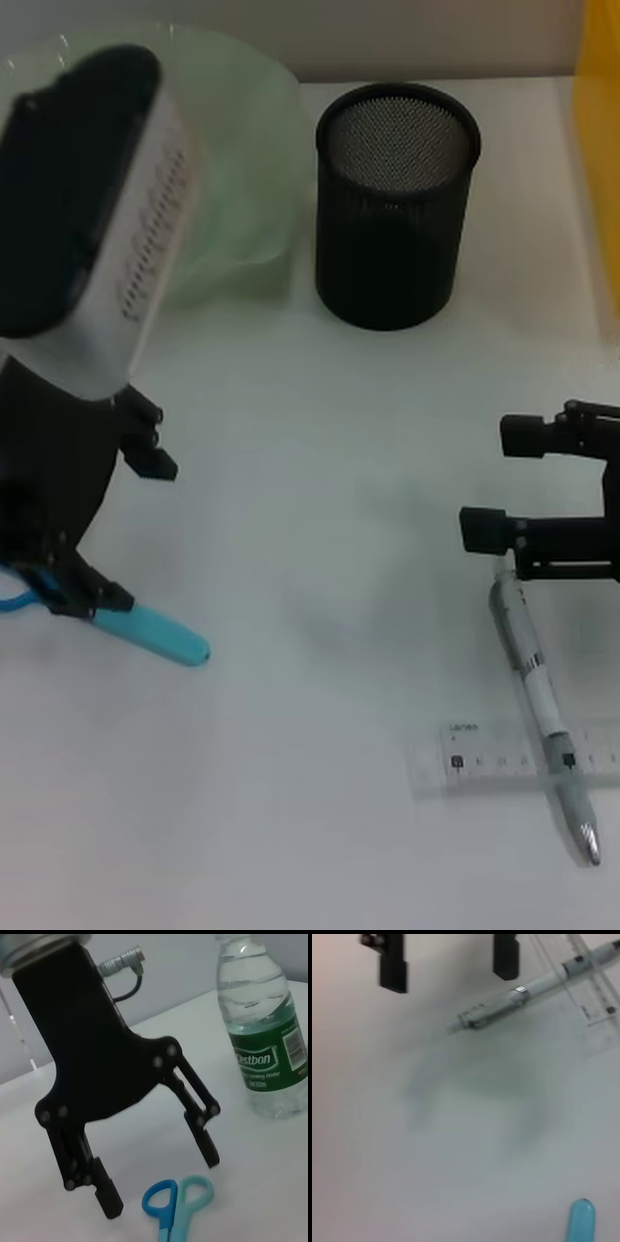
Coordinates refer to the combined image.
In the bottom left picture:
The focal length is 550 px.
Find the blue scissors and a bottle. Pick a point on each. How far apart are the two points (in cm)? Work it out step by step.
Blue scissors: at (173, 1204), depth: about 39.3 cm
Bottle: at (262, 1028), depth: about 43.6 cm
Difference in the image plane: about 14.3 cm
Depth difference = 43.6 - 39.3 = 4.3 cm
Total distance = sqrt(difference in the image plane^2 + depth difference^2) = sqrt(14.3^2 + 4.3^2) = 14.9 cm
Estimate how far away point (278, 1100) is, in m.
0.457
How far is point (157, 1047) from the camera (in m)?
0.306
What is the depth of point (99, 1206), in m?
0.430
